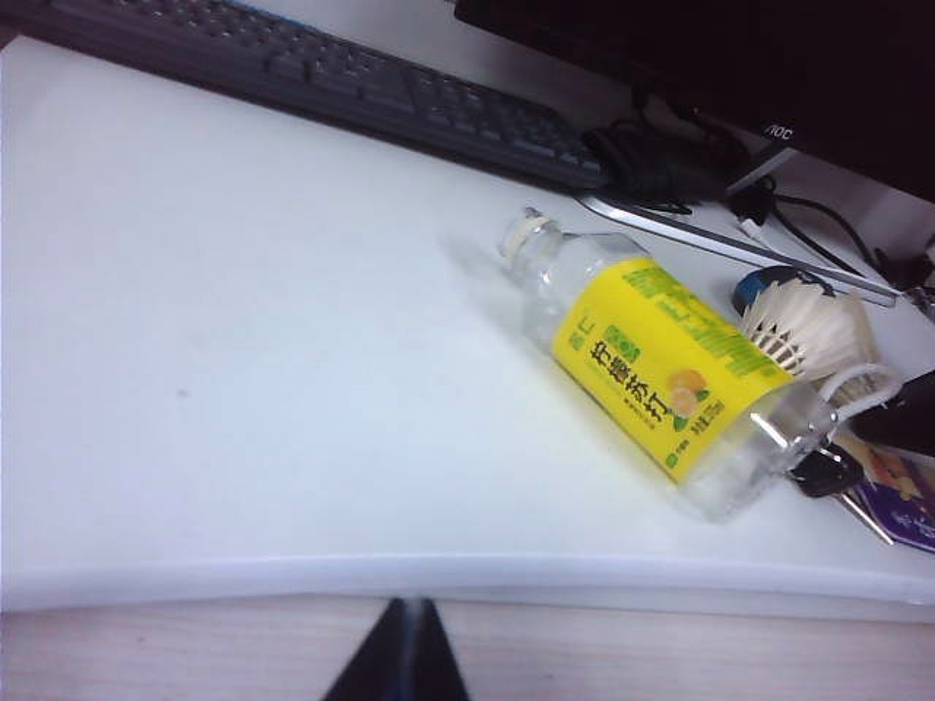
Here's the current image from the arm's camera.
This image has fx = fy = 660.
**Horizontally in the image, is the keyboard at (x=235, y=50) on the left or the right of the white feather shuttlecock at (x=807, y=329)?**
Left

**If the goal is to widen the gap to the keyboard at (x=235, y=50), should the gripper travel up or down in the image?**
Down

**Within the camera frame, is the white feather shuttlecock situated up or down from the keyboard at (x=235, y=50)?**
Down

